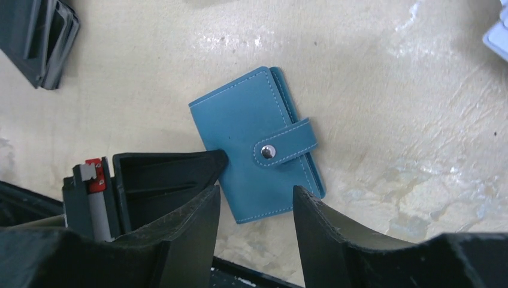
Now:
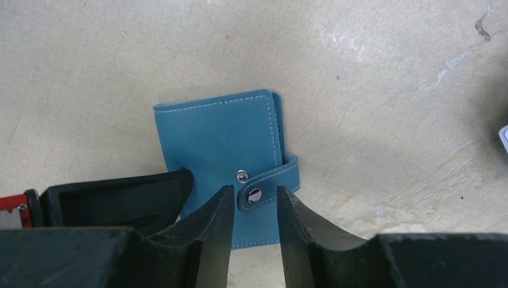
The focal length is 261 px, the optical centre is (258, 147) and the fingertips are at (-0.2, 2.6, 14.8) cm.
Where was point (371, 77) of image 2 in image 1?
[345, 34]
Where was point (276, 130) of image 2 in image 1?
[280, 99]
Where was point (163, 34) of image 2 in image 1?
[181, 51]
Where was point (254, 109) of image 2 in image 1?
[258, 85]
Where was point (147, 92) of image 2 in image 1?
[179, 97]
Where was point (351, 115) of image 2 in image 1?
[338, 73]
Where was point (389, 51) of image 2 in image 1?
[353, 5]
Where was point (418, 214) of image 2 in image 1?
[447, 163]
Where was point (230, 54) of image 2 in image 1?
[228, 51]
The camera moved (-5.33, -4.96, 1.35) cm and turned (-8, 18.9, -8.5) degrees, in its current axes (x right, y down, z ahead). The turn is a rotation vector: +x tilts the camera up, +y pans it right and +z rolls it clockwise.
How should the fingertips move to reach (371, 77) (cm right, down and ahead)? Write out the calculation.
In image 1: (345, 34)
Lens distortion: small
Corrected for the turn = (345, 34) rotated by (8, -18.9, 8.5) degrees = (277, 5)
Shift in x = 277 − 371 = -94 px
Pixels from centre = 277 − 258 = 19 px
Depth = (focal length × move right − pixels from centre × move ahead) ÷ shift = (261 × (-5.33) − 19 × 1.35) ÷ (-94) = (-1391.13 − 25.65) ÷ (-94) = -1416.78 ÷ (-94) = 15.1 cm
Right of the camera = (x − centre x) × depth ÷ focal length = (371 − 258) × 15.1 ÷ 261 = 6.5 cm
Down from the camera = (y − centre y) × depth ÷ focal length = (77 − 147) × 15.1 ÷ 261 = -4.0 cm
From the fingertips = (right, down, depth) − fingertips = (6.5, -4.0, 15.1) − (-0.2, 2.6, 14.8) = (6.7, -6.6, 0.3) cm
Is that point where the fingertips would close? no
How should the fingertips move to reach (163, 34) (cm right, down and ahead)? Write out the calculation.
In image 1: (181, 51)
Lens distortion: small
Corrected for the turn = (181, 51) rotated by (8, -18.9, 8.5) degrees = (86, -35)
Shift in x = 86 − 163 = -77 px
Pixels from centre = 86 − 258 = -172 px
Depth = (focal length × move right − pixels from centre × move ahead) ÷ shift = (261 × (-5.33) − (-172) × 1.35) ÷ (-77) = (-1391.13 − (-232.2)) ÷ (-77) = -1158.93 ÷ (-77) = 15.1 cm
Right of the camera = (x − centre x) × depth ÷ focal length = (163 − 258) × 15.1 ÷ 261 = -5.5 cm
Down from the camera = (y − centre y) × depth ÷ focal length = (34 − 147) × 15.1 ÷ 261 = -6.5 cm
From the fingertips = (right, down, depth) − fingertips = (-5.5, -6.5, 15.1) − (-0.2, 2.6, 14.8) = (-5.3, -9.1, 0.3) cm
Is that point where the fingertips would close? no
